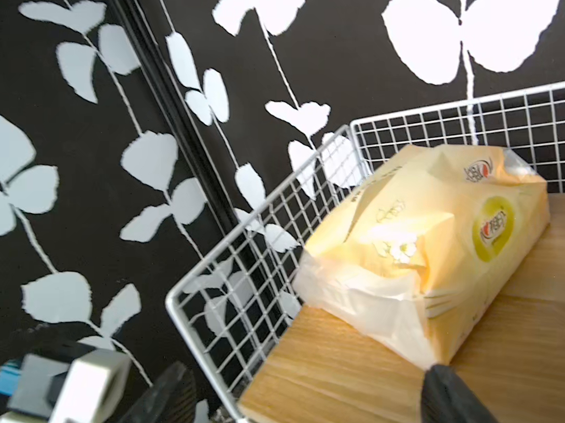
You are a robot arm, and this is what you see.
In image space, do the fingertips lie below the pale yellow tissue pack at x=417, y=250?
Yes.

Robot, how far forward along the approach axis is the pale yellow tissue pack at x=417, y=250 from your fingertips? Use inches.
2.6 inches in the pointing direction.

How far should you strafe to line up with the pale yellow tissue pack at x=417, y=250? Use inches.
Just about 2.0 inches right.

